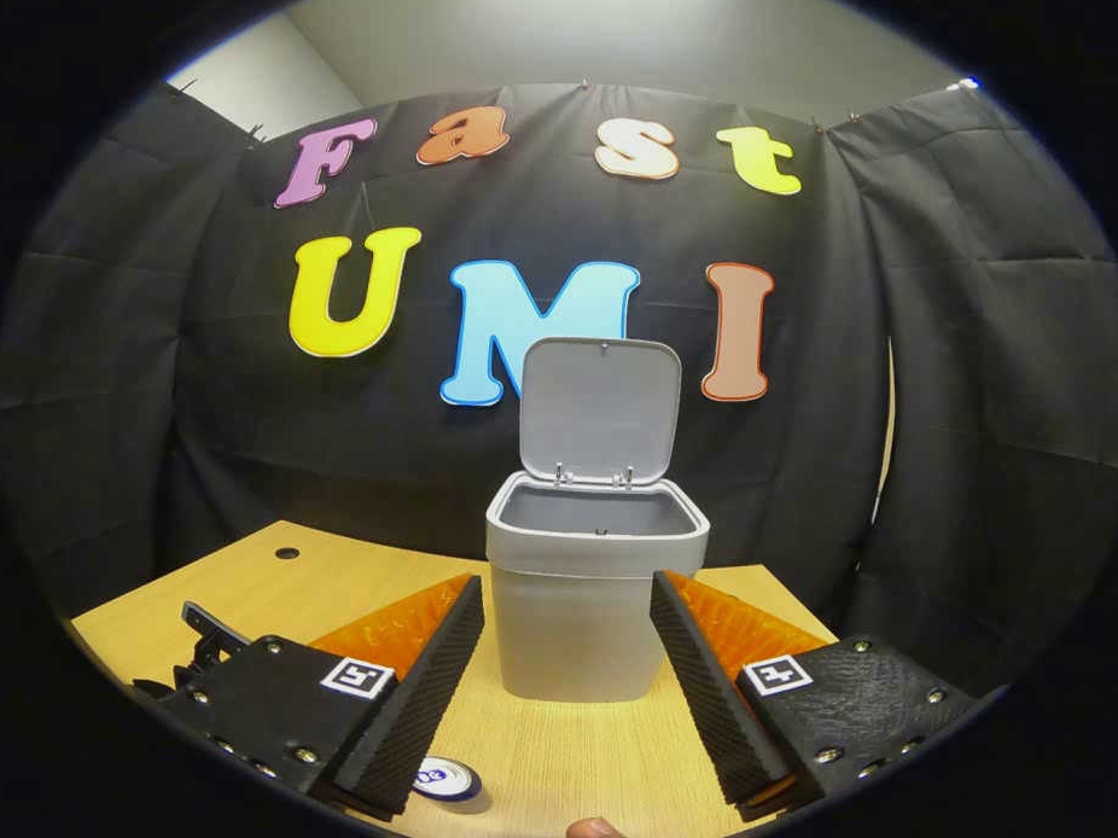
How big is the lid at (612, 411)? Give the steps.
Actual span: about 19.1 cm
Endpoints: (520, 404), (677, 416)
Span in the image = sqrt((677 - 520)^2 + (416 - 404)^2) = 157 px
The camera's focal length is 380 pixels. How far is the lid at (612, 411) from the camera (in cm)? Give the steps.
Depth = focal length * actual span / span in the image = 380 * 19.1 / 157 = 46.2 cm
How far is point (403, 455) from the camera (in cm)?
68.4
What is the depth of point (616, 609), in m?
0.30
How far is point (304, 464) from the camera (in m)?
0.69
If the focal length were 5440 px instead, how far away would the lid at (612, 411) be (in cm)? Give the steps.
Depth = focal length * actual span / span in the image = 5440 * 19.1 / 157 = 661.8 cm
